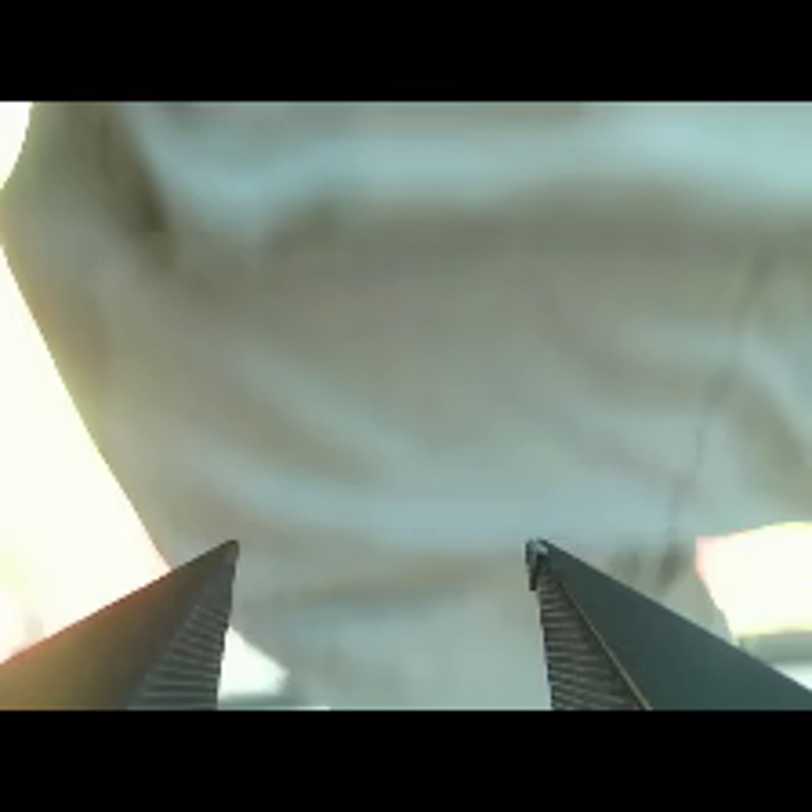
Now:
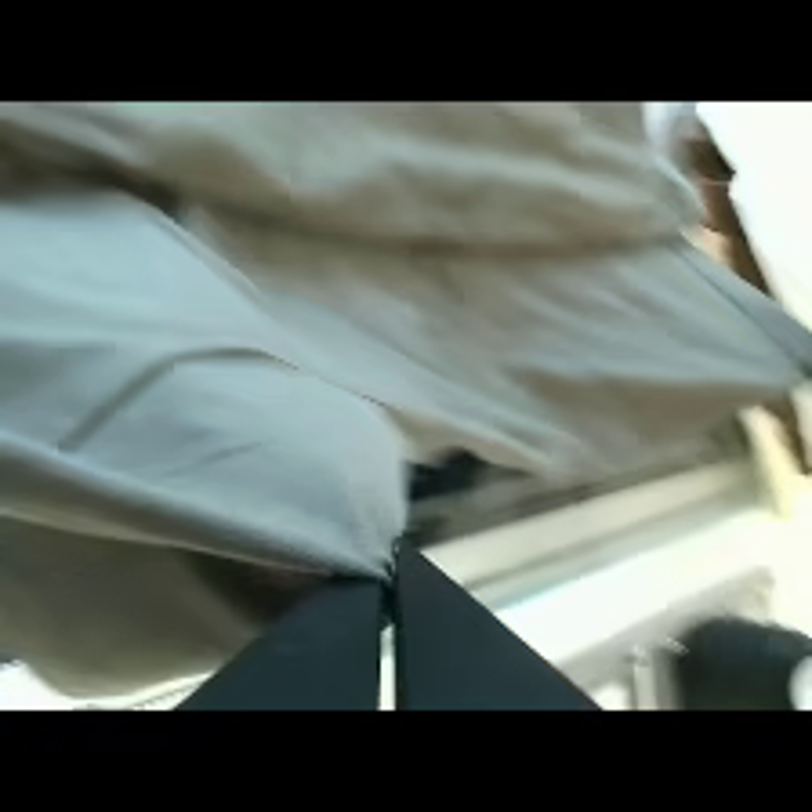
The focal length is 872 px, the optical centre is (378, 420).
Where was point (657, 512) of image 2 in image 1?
out of view
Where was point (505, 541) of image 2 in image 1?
out of view
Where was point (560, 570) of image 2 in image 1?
out of view
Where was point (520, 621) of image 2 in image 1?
out of view
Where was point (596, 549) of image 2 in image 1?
out of view
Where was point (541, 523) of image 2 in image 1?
out of view
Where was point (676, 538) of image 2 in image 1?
out of view
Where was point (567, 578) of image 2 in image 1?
out of view
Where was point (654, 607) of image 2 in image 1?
out of view
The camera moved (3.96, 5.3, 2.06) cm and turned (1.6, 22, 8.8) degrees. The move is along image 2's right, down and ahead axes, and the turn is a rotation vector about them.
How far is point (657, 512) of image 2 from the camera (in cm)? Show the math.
Same point in image 1: out of view, so can't triangulate
Estimated depth: about 60.6 cm
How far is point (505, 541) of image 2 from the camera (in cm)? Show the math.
Same point in image 1: out of view, so can't triangulate
Estimated depth: about 50.3 cm
